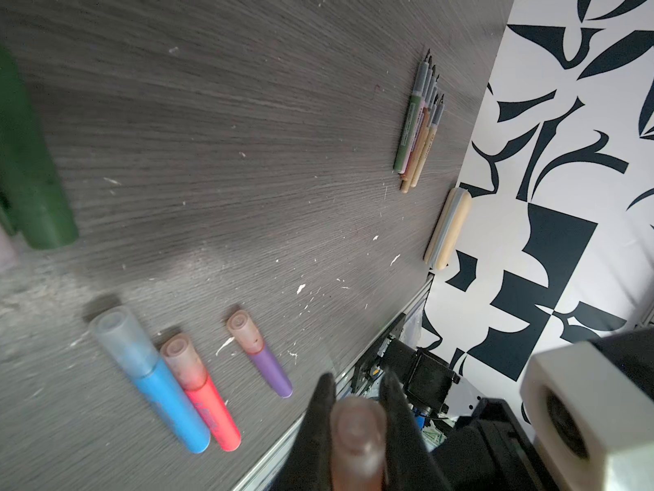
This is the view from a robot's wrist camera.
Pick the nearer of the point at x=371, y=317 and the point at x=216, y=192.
It looks like the point at x=216, y=192 is nearer.

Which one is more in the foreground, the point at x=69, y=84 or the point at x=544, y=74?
the point at x=69, y=84

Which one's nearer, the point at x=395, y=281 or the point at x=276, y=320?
the point at x=276, y=320

